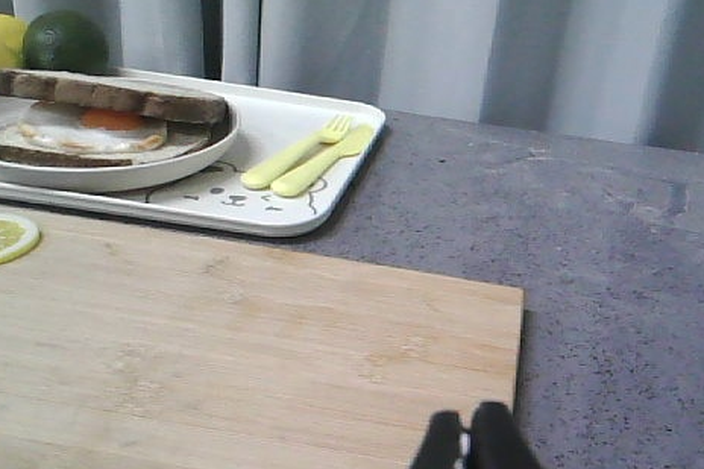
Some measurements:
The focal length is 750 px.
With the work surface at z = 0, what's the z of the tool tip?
~15.2 cm.
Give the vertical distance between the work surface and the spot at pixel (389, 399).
~1.6 cm.
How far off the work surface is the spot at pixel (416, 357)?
~1.6 cm.
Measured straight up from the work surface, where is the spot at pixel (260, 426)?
~1.6 cm.
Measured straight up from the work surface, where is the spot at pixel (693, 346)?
~0.0 cm.
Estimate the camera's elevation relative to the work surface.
~23.6 cm.
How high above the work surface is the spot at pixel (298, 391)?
~1.6 cm.
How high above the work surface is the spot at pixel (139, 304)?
~1.5 cm.
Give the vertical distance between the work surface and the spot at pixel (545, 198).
~0.0 cm.
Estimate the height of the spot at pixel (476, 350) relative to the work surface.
~1.6 cm.
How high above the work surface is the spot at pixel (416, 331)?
~1.6 cm.
